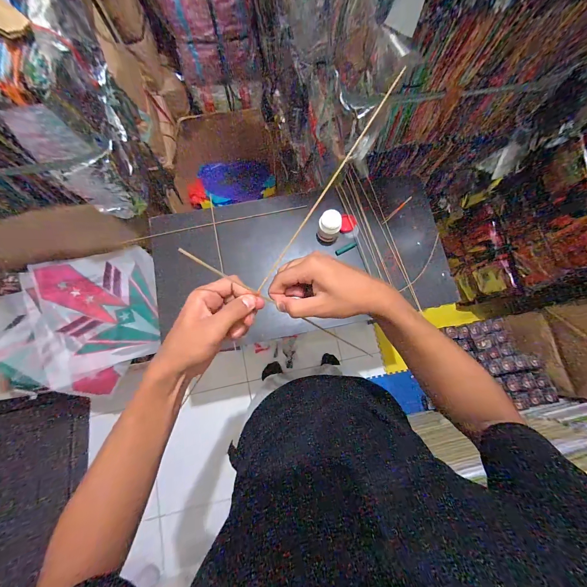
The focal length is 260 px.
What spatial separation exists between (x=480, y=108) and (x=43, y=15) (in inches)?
42.92

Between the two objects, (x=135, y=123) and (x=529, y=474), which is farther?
(x=135, y=123)

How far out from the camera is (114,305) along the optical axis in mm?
956

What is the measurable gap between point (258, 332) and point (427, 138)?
3.592 ft

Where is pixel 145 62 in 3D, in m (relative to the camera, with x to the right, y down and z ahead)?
(-0.683, -1.064, 1.206)

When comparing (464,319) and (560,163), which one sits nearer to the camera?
(560,163)

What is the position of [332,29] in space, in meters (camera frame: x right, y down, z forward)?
(0.103, -0.692, 0.685)

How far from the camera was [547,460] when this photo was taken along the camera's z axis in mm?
273

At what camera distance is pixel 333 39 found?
0.685 metres

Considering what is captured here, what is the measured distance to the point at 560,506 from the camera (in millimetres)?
247

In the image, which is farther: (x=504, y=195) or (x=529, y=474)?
(x=504, y=195)

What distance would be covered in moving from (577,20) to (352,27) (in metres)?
0.486

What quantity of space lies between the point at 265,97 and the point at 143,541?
225.1cm

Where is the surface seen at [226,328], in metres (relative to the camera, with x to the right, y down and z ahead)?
(-0.075, 0.039, 0.294)

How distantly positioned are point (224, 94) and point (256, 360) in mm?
1406

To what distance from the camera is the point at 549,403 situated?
1.080 m

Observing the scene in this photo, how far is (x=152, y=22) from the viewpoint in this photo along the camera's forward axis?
111.8 centimetres

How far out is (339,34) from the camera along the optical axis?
652 millimetres

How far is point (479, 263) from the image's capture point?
1.220 m

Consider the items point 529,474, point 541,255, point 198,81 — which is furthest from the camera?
point 198,81

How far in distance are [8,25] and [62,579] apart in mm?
817

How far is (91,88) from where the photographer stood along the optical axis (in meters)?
0.594

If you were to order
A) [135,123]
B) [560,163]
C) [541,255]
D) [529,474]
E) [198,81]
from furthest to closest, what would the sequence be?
1. [198,81]
2. [541,255]
3. [560,163]
4. [135,123]
5. [529,474]
